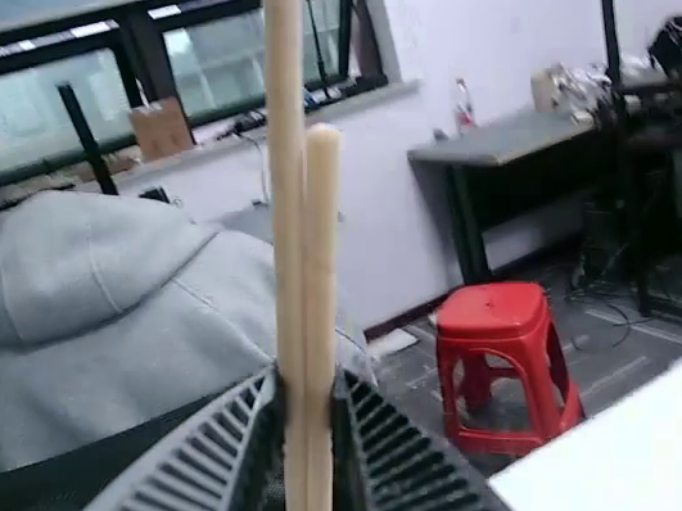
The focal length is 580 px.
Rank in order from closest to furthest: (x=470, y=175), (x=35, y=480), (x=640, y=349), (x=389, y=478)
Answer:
(x=389, y=478), (x=35, y=480), (x=640, y=349), (x=470, y=175)

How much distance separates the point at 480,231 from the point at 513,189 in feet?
0.719

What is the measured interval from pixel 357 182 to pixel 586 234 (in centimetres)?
92.6

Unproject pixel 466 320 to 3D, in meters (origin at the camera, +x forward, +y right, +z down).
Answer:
(1.619, 0.344, 0.178)

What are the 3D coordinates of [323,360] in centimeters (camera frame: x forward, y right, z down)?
(12.2, -0.4, 2.2)

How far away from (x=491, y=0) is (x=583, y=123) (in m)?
0.790

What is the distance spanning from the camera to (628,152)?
1928mm

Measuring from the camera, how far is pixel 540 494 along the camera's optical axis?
0.458 m

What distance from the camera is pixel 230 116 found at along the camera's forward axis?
2.487 metres

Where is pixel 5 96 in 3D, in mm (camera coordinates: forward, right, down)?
(2132, -1245, -590)

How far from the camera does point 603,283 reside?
2.322 m

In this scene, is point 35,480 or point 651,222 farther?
point 651,222

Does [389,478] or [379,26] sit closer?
[389,478]

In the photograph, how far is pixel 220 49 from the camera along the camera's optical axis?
7.886ft

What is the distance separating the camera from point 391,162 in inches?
98.90

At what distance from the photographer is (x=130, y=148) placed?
2329 millimetres

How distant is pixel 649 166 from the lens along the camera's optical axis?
223.5 centimetres

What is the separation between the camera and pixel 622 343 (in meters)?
1.967

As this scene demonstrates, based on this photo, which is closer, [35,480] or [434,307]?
[35,480]

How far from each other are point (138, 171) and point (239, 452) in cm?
229.3

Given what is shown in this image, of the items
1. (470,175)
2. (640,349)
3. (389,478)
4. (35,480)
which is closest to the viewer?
(389,478)

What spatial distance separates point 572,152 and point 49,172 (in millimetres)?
2118

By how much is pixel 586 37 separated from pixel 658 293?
49.31 inches
